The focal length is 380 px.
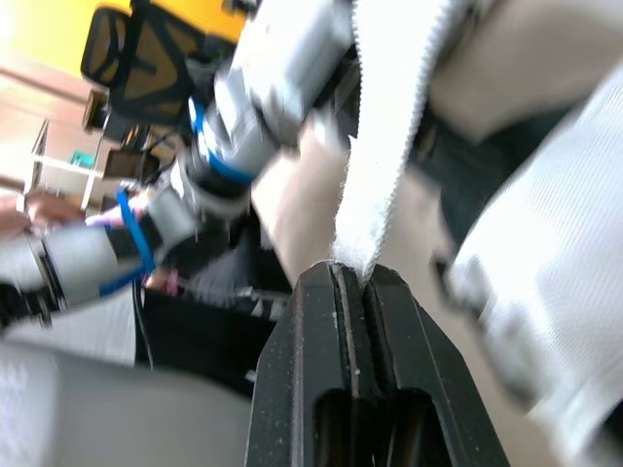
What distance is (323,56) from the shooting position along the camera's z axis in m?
0.188

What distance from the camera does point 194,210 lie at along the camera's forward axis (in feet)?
0.974

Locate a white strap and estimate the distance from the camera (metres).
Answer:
[384, 156], 0.072 metres

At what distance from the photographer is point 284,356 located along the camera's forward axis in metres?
0.062

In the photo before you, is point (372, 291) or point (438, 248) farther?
point (438, 248)

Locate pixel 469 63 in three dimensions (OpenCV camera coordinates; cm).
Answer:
(10.0, -10.9, 24.0)

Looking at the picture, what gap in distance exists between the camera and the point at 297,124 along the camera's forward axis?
0.771ft

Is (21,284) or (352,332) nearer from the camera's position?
(352,332)

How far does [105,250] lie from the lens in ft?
0.952

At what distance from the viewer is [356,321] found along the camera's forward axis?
67 millimetres

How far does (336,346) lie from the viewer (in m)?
0.061

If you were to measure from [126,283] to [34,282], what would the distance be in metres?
0.061

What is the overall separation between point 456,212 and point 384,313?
0.153m

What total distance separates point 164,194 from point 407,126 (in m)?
0.272

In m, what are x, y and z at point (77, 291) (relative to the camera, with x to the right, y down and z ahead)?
(-0.175, 0.042, 0.281)

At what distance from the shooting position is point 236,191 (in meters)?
0.289

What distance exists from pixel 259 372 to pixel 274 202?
37.1cm

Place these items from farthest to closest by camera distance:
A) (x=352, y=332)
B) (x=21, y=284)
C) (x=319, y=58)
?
(x=21, y=284) > (x=319, y=58) > (x=352, y=332)
